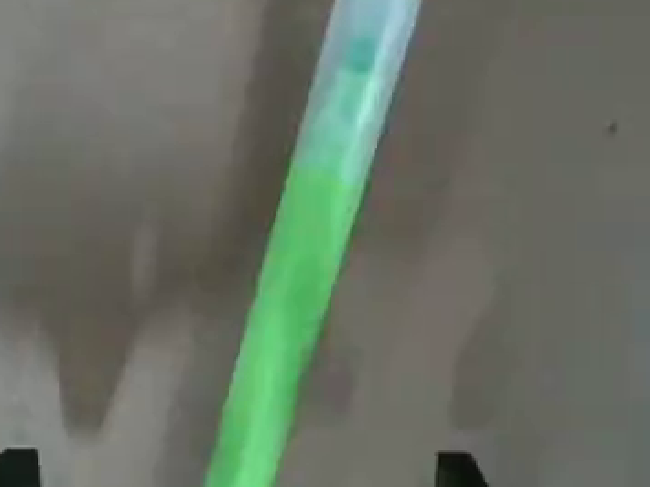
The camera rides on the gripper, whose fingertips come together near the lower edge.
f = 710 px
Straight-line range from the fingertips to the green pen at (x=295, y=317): 39 mm.
